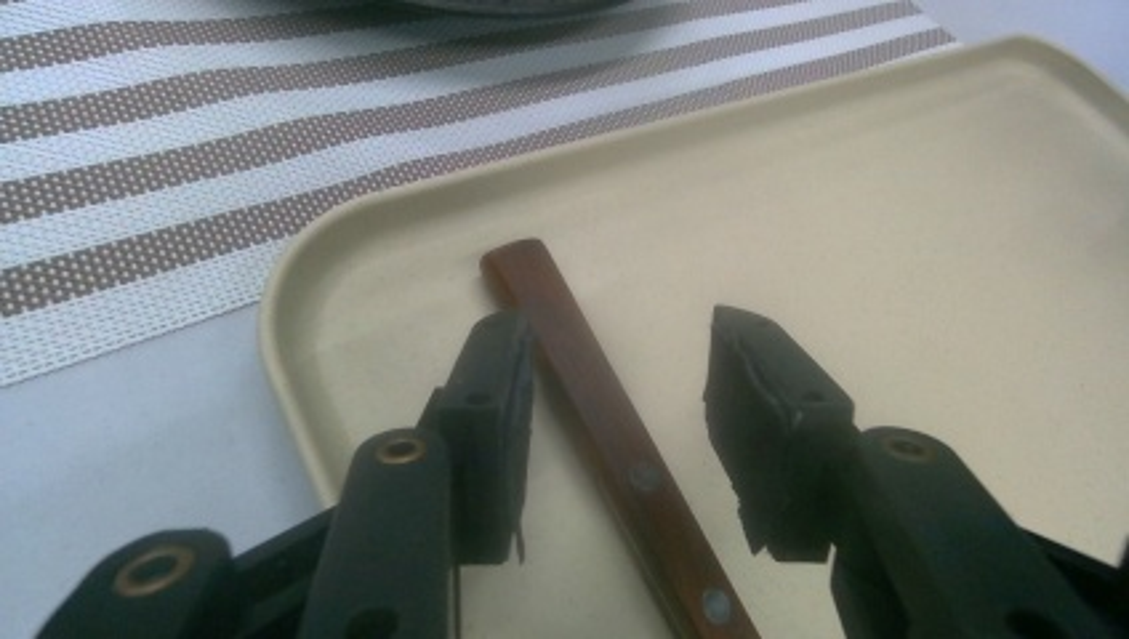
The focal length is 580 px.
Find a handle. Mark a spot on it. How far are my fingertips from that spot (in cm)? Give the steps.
Where the fingertips would meet: at (614, 358), depth ≈ 11.4 cm
Handle: at (595, 400), depth ≈ 12.4 cm
Ahead = object depth - fingertip depth = 12.4 - 11.4 = 1.0 cm
Right of the fingertips ≈ -0.3 cm
Down from the fingertips ≈ 1.0 cm
Distance = √(ahead² + right² + down²) = √(1.0² + (-0.3)² + 1.0²) = 1.4 cm
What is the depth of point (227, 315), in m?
0.124
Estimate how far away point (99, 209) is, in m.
0.128
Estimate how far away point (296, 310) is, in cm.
12.1
